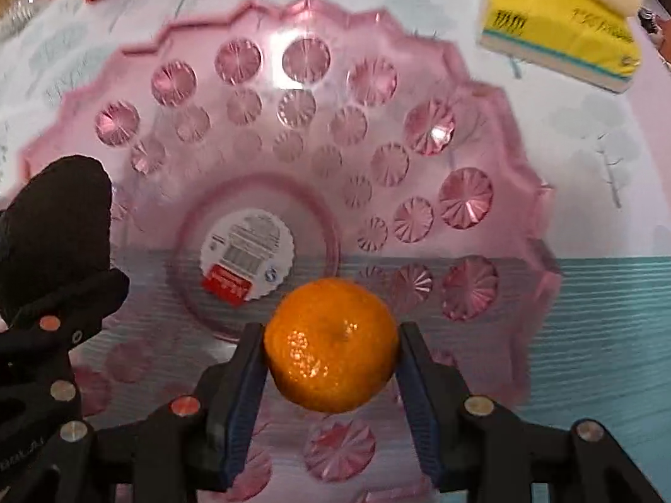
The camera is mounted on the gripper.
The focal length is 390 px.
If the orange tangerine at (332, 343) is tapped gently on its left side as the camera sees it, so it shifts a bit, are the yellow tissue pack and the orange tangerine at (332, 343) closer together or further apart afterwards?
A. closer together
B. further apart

A

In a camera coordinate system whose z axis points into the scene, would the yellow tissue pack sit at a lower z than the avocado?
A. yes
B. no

B

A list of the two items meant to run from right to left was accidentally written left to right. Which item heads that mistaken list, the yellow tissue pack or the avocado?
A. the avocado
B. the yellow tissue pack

A

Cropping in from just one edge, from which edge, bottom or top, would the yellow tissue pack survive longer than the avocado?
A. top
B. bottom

B

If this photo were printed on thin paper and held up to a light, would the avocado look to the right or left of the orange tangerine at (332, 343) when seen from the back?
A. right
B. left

A

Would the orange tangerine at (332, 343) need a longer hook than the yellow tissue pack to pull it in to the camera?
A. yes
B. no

B

